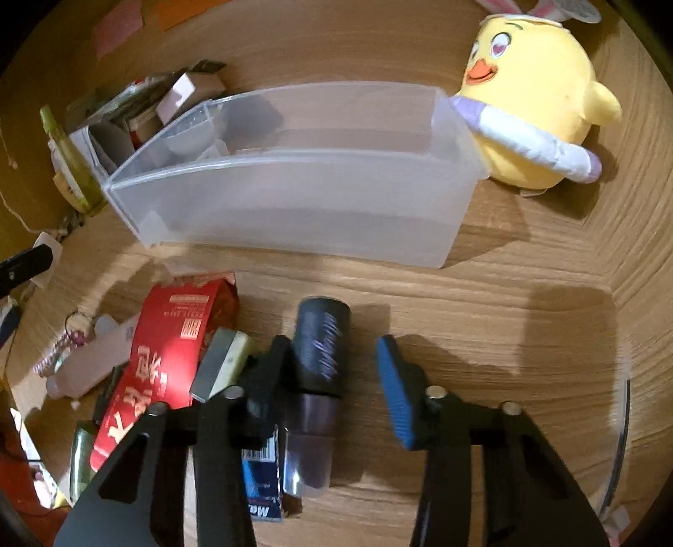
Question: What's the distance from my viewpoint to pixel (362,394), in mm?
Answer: That's 116 millimetres.

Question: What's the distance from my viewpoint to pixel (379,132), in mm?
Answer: That's 229 millimetres.

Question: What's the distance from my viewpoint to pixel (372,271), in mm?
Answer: That's 157 millimetres.

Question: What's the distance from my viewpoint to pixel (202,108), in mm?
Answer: That's 219 millimetres.

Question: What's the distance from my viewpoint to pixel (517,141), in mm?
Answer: That's 115 millimetres.

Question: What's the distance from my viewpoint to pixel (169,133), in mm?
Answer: That's 189 millimetres.

